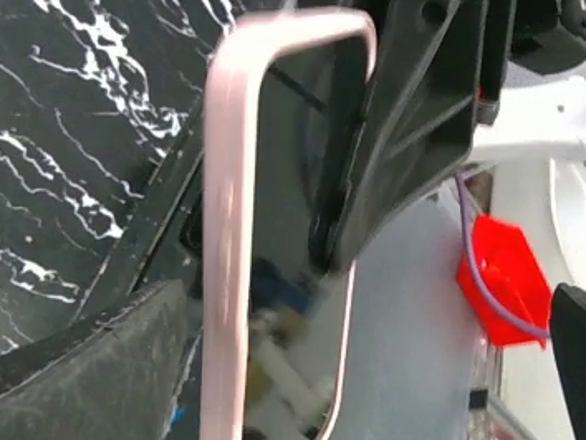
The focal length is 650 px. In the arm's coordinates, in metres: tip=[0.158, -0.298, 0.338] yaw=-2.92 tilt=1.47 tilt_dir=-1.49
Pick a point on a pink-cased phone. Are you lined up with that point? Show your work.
Pink-cased phone: pixel (264, 38)
Spot straight below the gripper: (291, 318)
Error right in the image ≈ -0.047 m
Error up in the image ≈ 0.038 m
Image right, in the arm's axes = (cos(yaw), sin(yaw)) = (cos(-2.92), sin(-2.92)) = (-0.976, -0.220)
Image up, in the arm's axes = (-sin(yaw), cos(yaw)) = (0.220, -0.976)
Move = error right × image right + error up × image up = -0.047 × (-0.976, -0.220) + 0.038 × (0.220, -0.976) = (0.054, -0.027) m
Goal = tip + move = (0.158, -0.298) + (0.054, -0.027) = (0.212, -0.325) m
Length of the move = √(0.054² + (-0.027)²) = 0.060 m
Lined up (within 0.02 m)? 0.060 ≥ 0.02, so no
